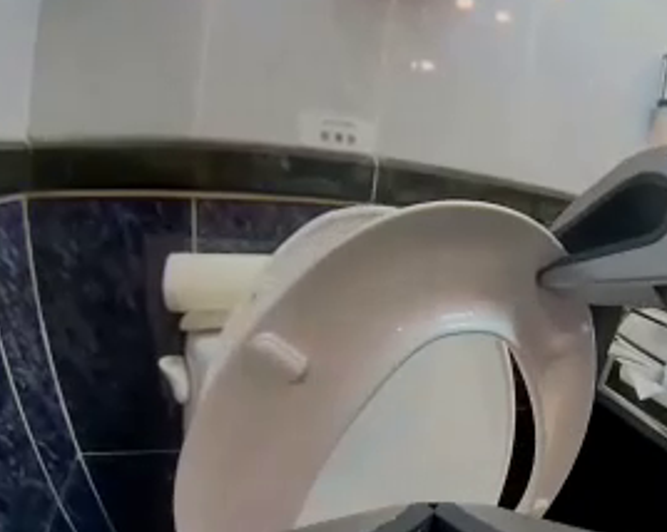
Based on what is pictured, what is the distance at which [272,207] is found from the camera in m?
0.516

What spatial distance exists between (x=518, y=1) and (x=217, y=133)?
0.489m

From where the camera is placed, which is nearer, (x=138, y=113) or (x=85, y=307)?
(x=138, y=113)

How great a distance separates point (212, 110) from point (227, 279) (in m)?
0.213

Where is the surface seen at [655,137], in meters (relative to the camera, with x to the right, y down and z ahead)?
(0.649, -0.297, 0.594)

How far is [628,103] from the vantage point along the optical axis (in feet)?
1.847

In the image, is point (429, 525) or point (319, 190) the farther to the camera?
point (319, 190)

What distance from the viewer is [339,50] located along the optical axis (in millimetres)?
478

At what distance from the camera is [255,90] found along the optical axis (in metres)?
0.476

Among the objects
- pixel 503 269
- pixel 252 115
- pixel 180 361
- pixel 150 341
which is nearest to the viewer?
pixel 503 269

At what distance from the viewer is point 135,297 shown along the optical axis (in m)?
0.514

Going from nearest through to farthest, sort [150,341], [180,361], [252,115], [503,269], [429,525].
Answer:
[429,525] → [503,269] → [180,361] → [252,115] → [150,341]

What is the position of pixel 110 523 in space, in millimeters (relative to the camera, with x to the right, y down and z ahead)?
(-450, 463, 597)

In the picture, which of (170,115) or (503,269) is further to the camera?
(170,115)

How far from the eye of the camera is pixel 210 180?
494 mm

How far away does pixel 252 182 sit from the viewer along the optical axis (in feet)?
1.652

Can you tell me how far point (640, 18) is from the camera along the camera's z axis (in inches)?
20.47

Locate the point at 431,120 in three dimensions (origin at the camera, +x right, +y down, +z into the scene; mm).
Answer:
(134, -214, 522)

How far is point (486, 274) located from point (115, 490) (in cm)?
73.5

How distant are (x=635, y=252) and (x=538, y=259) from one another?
0.056 metres

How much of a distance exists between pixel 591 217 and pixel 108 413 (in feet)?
2.216

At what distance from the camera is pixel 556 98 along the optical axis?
54.1 cm

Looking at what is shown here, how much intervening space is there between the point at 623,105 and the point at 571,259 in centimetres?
63.5
